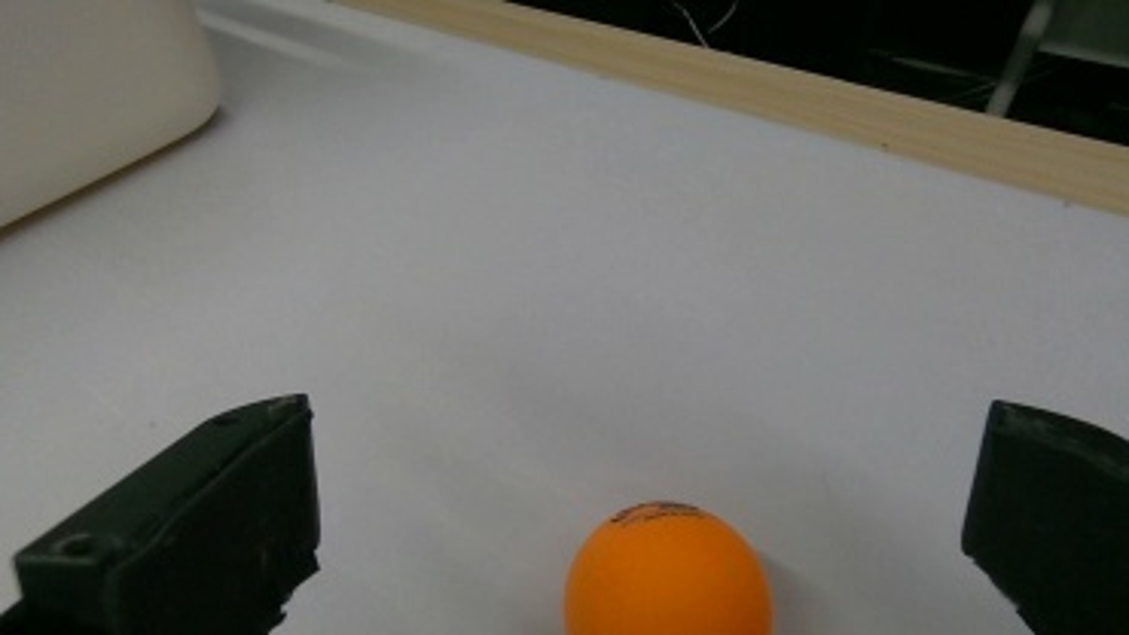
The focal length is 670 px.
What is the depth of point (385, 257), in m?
0.235
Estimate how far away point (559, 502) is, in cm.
16.7
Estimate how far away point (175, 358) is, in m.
0.208
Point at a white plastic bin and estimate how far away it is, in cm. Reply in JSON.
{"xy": [50, 93], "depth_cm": 23.8}
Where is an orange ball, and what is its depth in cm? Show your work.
Position in the image: (669, 609)
Edge pixels: (566, 612), (770, 612)
Span in the image = 770 - 566 = 204 px
Actual span: about 3.8 cm
Depth = focal length * actual span / span in the image = 670 * 3.8 / 204 = 12.5 cm
